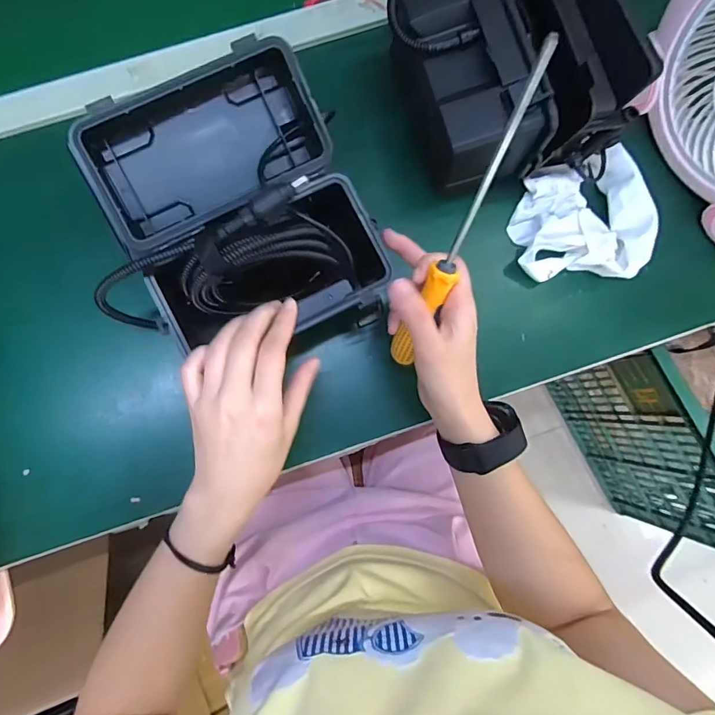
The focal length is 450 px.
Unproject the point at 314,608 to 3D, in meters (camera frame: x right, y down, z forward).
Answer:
(-0.045, 0.228, 0.427)

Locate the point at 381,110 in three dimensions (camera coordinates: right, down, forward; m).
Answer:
(0.022, -0.259, 0.456)

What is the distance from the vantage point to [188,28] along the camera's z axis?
26.62 inches

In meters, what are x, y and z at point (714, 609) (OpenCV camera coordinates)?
(0.805, 0.572, 1.204)

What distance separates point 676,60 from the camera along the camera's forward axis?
41.1cm

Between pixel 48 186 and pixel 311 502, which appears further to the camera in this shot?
pixel 311 502

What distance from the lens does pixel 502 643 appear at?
0.275 meters

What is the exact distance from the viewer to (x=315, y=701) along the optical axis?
0.795 ft

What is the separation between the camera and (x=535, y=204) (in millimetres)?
447

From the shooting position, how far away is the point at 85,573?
2.699 ft

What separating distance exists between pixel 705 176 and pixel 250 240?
424 millimetres

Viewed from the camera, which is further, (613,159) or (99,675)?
(613,159)

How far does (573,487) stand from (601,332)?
819 mm

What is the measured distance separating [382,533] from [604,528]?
0.850 m

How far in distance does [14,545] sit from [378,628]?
1.021 feet

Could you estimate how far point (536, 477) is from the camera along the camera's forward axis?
118.7 cm

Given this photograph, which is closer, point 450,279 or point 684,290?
point 450,279

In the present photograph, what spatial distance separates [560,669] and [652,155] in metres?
0.441

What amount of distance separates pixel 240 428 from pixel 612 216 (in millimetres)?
391

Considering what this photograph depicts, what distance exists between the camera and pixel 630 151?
43.1 cm

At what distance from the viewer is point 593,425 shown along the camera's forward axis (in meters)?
1.106

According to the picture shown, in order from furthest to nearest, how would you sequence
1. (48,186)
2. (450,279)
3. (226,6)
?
(226,6) > (48,186) > (450,279)

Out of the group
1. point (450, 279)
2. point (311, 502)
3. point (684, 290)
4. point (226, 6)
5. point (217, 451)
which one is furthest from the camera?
point (226, 6)
